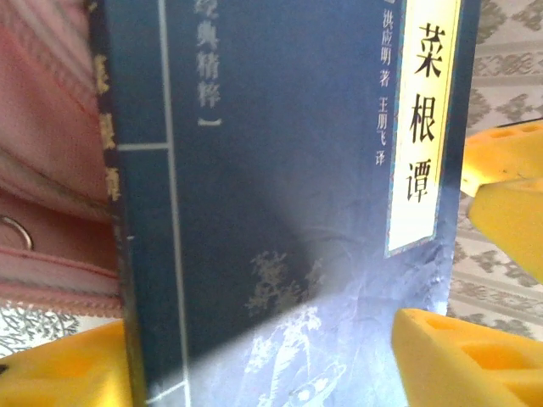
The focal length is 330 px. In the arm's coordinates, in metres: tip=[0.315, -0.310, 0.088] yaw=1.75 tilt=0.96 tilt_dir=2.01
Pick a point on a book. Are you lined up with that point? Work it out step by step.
Book: at (280, 170)
Where the gripper would land if lowered straight down: (280, 324)
Gap right in the picture ≈ -0.007 m
Gap up in the picture ≈ 0.046 m
Picture right, in the arm's axes = (cos(yaw), sin(yaw)) = (cos(1.75), sin(1.75)) = (-0.178, 0.984)
Picture up, in the arm's axes = (-sin(yaw), cos(yaw)) = (-0.984, -0.178)
Move = gap right × picture right + gap up × picture up = -0.007 × (-0.178, 0.984) + 0.046 × (-0.984, -0.178) = (-0.044, -0.015) m
Target = tip + move = (0.315, -0.310) + (-0.044, -0.015) = (0.271, -0.325) m
Distance to move = √((-0.044)² + (-0.015)²) = 0.046 m
Lined up (within 0.02 m)? 0.046 ≥ 0.02, so no
